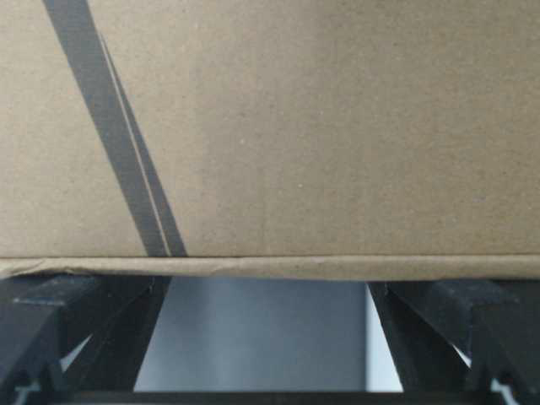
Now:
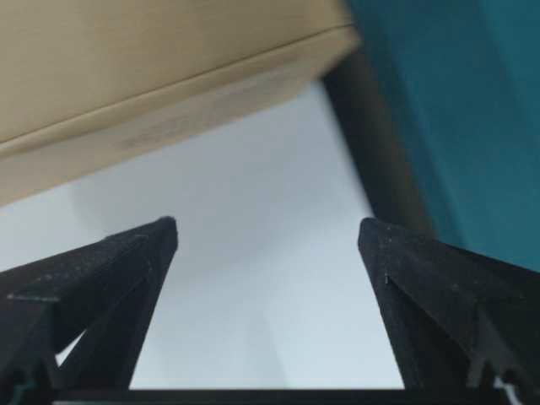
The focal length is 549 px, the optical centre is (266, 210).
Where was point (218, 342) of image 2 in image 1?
out of view
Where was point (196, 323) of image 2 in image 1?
out of view
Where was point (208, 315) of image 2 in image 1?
out of view
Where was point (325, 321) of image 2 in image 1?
out of view
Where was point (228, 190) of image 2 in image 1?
out of view
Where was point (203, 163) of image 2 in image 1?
out of view
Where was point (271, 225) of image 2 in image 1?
out of view
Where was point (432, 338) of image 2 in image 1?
on the gripper
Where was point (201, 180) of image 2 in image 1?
out of view
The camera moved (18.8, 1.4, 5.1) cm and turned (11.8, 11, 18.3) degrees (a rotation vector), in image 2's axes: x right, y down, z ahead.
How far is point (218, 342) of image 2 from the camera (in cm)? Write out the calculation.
Match in image 1: out of view, so can't triangulate
Depth ≈ 29.6 cm
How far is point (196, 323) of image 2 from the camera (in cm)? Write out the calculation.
Match in image 1: out of view, so can't triangulate
Depth ≈ 29.4 cm
